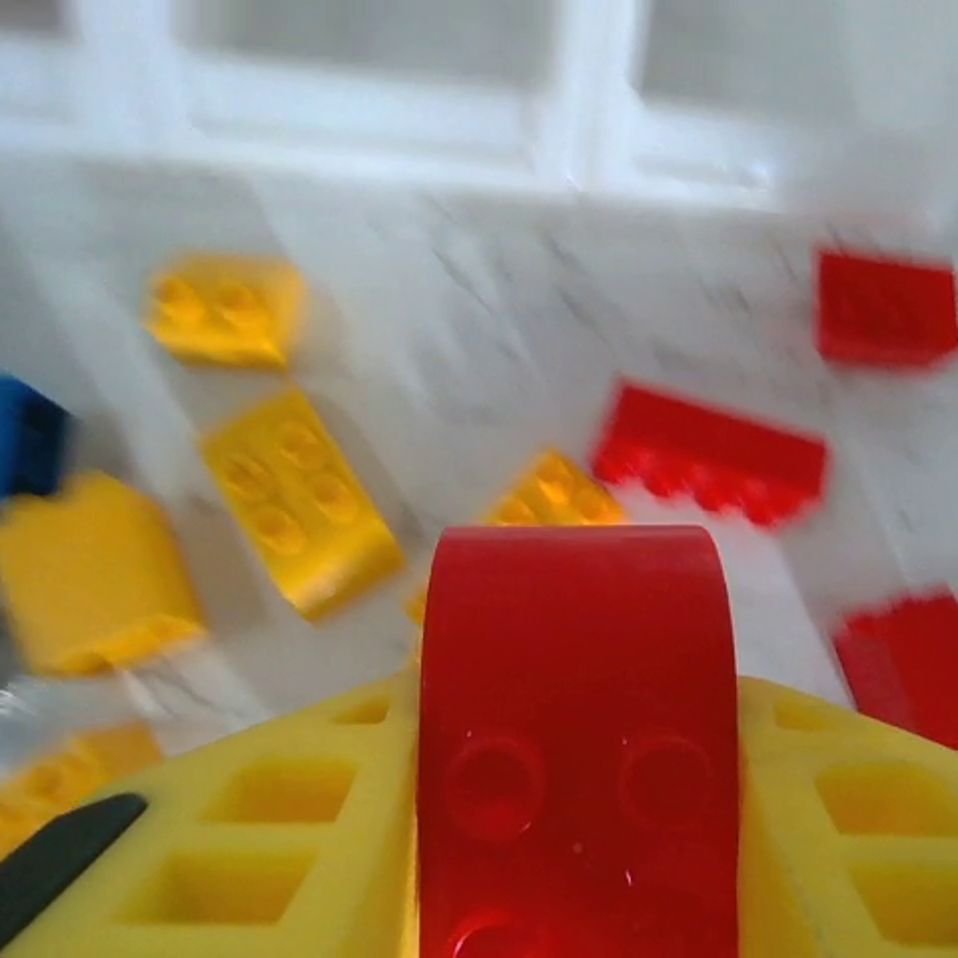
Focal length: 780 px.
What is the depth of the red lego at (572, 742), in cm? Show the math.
Actual size ≈ 3.2 cm
Edge pixels: (420, 742), (739, 742)
Size in the image = 739 − 420 = 319 px
Depth = focal length × actual size ÷ size in the image = 780 × 3.2 ÷ 319 = 7.8 cm
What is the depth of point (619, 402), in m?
0.21
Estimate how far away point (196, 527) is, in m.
0.22
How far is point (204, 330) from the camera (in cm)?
20.4
